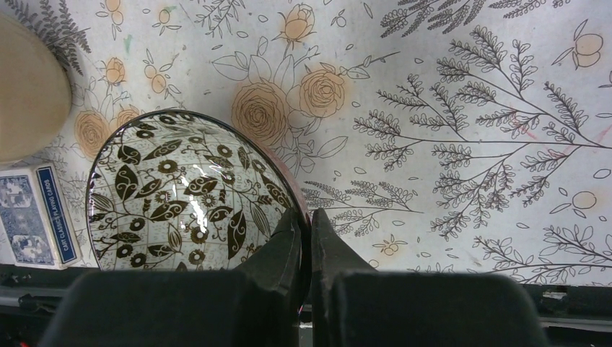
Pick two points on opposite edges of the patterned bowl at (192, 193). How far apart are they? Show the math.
True span ~ 10.3 cm
Opposite edges: (89, 190), (299, 190)
Apparent span = 299 - 89 = 210 px
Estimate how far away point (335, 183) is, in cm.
18.4
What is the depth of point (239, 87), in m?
0.189
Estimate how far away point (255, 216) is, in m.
0.183
